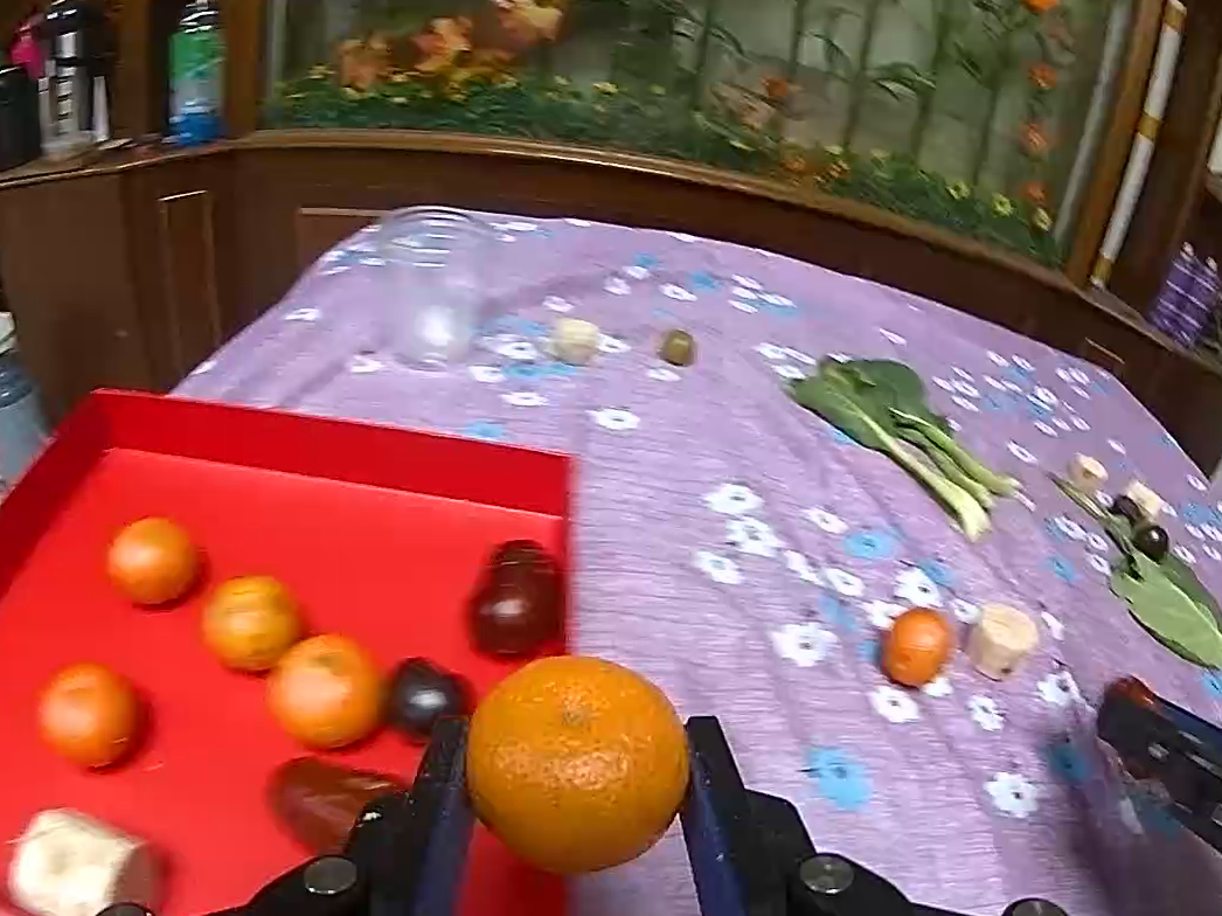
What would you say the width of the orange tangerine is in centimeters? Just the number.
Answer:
3.4
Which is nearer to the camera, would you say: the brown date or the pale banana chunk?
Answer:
pale banana chunk
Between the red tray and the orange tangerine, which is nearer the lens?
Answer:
orange tangerine
